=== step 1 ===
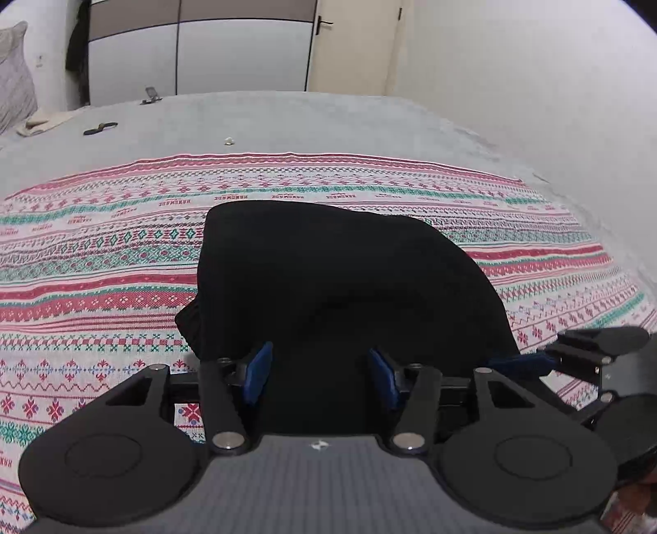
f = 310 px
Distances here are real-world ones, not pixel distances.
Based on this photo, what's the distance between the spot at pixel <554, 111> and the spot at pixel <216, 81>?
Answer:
Around 1.93 metres.
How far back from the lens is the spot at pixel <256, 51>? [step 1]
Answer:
Around 1.48 metres.
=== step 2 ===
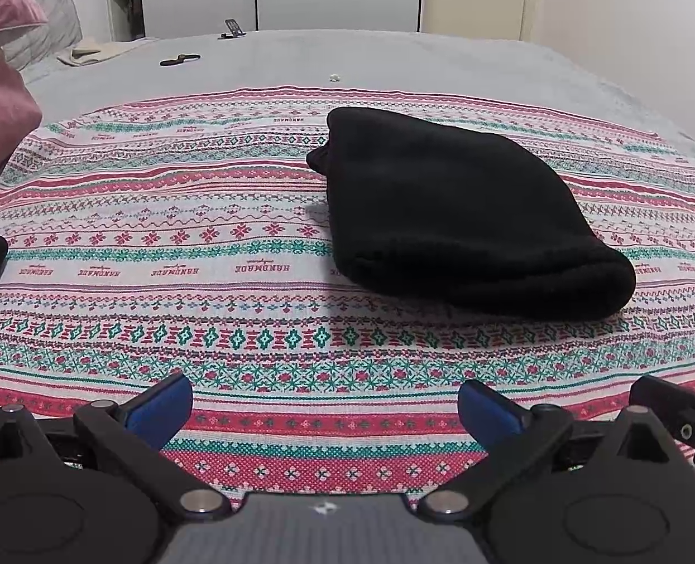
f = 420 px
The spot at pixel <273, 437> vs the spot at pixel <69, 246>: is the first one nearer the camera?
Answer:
Yes.
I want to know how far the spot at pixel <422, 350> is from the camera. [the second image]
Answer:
Around 0.24 metres.
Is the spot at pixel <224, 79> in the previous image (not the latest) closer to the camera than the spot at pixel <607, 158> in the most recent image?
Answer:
No.
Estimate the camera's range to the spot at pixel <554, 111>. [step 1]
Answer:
Around 1.04 metres.
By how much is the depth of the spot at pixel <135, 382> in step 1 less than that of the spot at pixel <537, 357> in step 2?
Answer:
0.16 metres.
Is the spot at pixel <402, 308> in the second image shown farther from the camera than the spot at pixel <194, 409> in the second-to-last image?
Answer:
Yes.
